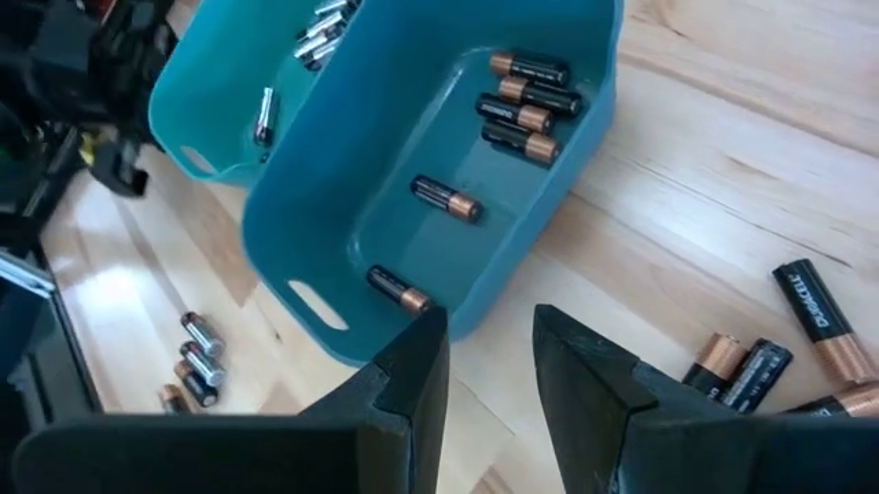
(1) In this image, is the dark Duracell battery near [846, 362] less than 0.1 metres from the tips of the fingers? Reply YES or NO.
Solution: NO
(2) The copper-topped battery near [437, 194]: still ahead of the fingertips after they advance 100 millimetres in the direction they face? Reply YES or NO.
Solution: YES
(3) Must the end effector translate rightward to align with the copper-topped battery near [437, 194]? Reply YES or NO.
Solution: NO
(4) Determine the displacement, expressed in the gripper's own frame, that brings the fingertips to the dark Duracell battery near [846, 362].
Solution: 0.142 metres to the right, 0.043 metres down, 0.047 metres forward
